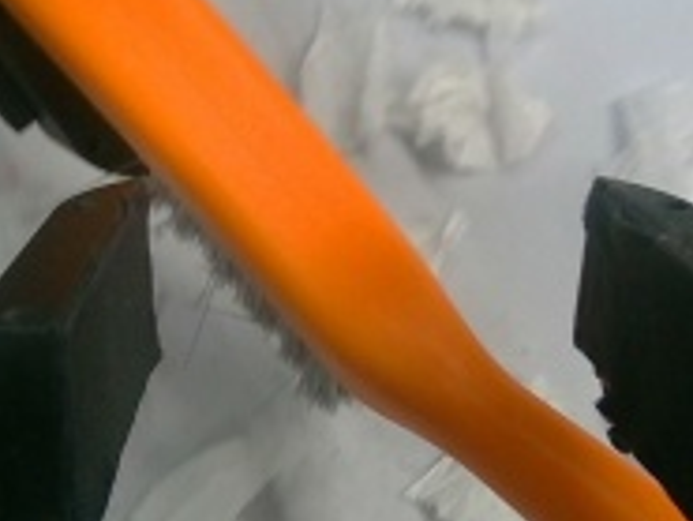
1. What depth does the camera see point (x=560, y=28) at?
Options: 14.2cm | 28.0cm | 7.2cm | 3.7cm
28.0cm
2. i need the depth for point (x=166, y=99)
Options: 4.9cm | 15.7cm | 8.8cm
8.8cm
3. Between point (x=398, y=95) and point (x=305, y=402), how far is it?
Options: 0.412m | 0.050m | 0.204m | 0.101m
0.101m
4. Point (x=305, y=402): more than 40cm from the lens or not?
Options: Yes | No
No
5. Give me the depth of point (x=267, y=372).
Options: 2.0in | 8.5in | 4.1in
8.5in
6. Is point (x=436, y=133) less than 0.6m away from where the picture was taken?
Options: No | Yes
Yes
